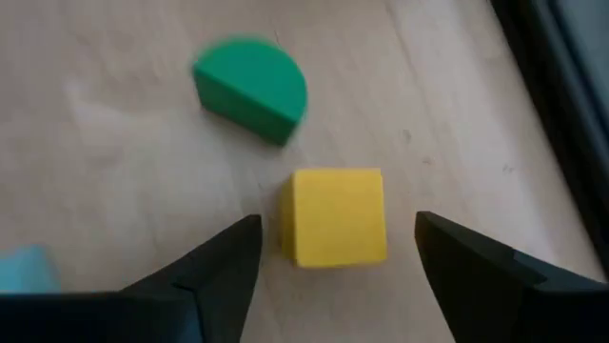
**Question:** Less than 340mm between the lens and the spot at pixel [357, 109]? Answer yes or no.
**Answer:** yes

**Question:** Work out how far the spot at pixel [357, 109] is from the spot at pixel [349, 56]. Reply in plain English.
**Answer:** 25mm or so.

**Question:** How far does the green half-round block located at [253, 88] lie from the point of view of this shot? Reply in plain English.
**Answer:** The green half-round block located at [253, 88] sits about 96mm away.

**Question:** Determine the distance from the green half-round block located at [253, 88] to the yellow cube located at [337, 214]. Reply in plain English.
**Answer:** 47mm

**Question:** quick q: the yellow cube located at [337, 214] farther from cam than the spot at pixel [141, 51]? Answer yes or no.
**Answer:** no

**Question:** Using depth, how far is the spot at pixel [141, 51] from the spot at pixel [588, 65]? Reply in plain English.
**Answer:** Just about 203mm.

